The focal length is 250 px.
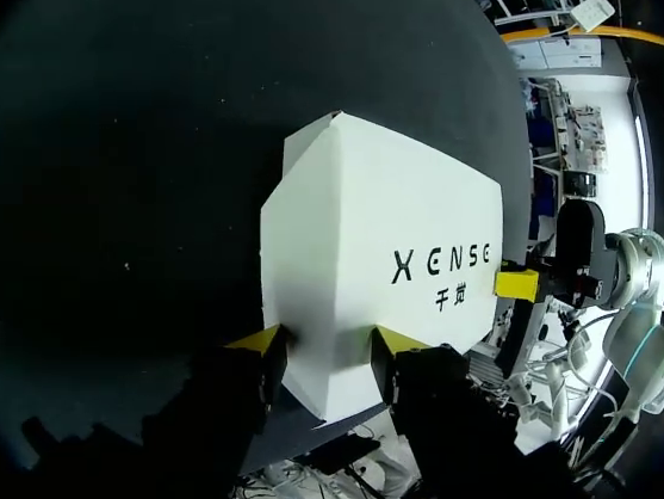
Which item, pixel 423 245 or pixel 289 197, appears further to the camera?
pixel 423 245

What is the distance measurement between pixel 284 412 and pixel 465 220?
174 mm

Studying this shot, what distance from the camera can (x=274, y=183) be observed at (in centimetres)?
11.7

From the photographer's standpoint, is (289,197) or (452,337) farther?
(452,337)

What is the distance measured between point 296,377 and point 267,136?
4.63 inches

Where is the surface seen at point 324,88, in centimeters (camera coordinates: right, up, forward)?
(-0.4, 9.1, 12.2)

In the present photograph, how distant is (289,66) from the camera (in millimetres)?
107

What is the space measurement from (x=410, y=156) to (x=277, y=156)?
6.4 centimetres

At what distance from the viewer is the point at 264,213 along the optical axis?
0.112 meters

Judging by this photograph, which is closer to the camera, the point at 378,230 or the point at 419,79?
the point at 378,230

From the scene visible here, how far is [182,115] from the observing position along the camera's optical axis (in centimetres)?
8.5

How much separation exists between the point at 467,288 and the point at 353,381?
10.7cm

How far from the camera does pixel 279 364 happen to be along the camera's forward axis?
96 millimetres

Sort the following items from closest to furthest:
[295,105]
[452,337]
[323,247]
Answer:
[323,247]
[295,105]
[452,337]

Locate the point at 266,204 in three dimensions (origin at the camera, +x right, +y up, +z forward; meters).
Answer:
(-0.030, 0.020, 0.111)

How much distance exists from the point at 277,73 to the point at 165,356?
0.153m

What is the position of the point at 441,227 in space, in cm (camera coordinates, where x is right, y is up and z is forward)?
(6.0, 1.1, 12.7)

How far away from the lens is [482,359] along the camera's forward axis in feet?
4.873

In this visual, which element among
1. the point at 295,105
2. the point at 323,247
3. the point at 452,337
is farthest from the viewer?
the point at 452,337

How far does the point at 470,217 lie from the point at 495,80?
13.94 inches

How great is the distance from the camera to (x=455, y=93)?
20.6 cm

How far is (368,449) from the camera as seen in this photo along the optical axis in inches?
28.99

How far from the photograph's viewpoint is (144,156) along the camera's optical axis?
79mm
